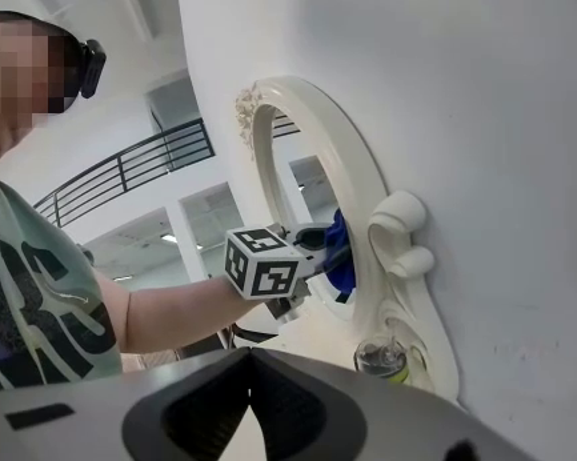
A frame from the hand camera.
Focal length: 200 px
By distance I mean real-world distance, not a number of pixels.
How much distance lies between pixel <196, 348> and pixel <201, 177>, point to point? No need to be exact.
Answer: Approximately 2.9 m.
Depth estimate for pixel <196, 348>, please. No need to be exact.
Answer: Its depth is about 1.0 m.
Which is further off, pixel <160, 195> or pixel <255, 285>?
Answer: Pixel <160, 195>.
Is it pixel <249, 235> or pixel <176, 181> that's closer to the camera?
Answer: Pixel <249, 235> is closest.
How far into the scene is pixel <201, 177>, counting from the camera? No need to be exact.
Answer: About 3.2 m from the camera.
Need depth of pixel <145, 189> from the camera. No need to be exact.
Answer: Pixel <145, 189> sits about 2.9 m away.
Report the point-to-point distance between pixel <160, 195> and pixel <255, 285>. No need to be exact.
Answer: I get 3.6 m.
